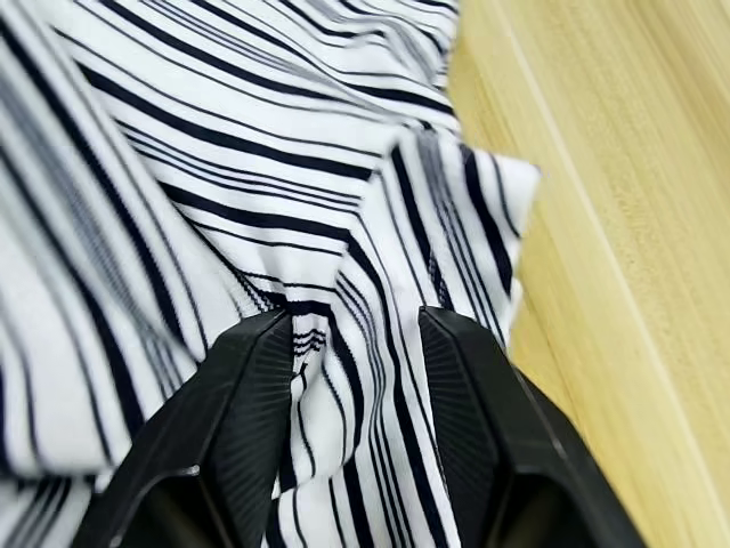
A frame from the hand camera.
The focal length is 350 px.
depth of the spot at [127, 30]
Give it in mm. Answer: 105 millimeters.
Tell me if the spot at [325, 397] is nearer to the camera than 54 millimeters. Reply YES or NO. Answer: NO.
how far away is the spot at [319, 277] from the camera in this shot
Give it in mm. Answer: 102 millimeters.
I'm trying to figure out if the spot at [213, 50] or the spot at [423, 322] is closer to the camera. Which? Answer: The spot at [423, 322].
